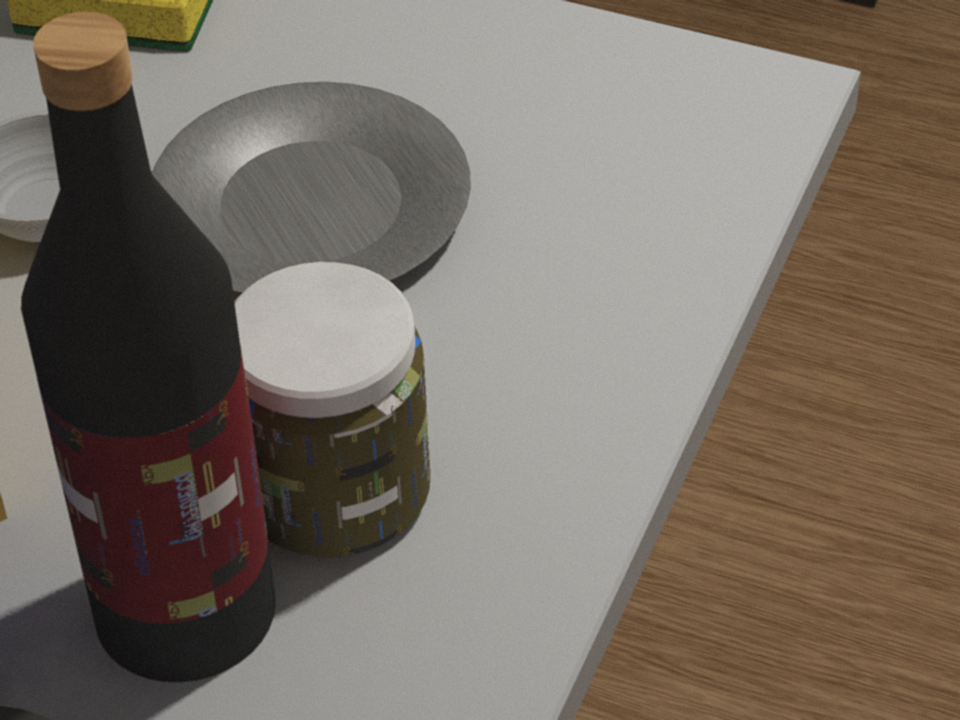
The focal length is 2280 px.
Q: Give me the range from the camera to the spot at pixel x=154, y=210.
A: It's about 0.78 meters away.
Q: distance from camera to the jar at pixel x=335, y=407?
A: That's 0.90 meters.
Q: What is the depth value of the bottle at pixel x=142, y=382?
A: Looks like 0.80 meters.
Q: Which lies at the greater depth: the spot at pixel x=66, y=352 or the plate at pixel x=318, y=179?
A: Farther: the plate at pixel x=318, y=179
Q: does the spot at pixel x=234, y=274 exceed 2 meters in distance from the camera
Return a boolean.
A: false
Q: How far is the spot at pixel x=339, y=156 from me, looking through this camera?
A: Maybe 1.15 meters.
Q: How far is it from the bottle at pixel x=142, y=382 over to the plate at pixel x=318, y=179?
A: The distance is about 0.35 meters.
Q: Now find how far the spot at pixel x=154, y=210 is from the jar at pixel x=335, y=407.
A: Around 0.15 meters, point to point.
